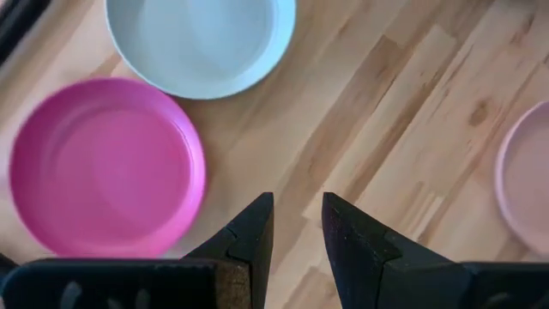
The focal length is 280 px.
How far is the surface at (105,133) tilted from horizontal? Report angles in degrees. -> 4°
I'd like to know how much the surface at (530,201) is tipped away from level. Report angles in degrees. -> 3°
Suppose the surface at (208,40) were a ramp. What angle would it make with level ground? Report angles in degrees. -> 1°
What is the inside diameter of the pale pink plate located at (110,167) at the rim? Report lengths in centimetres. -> 18 cm
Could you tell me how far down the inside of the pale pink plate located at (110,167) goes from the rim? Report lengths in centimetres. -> 2 cm
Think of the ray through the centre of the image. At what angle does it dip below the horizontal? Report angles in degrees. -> 87°
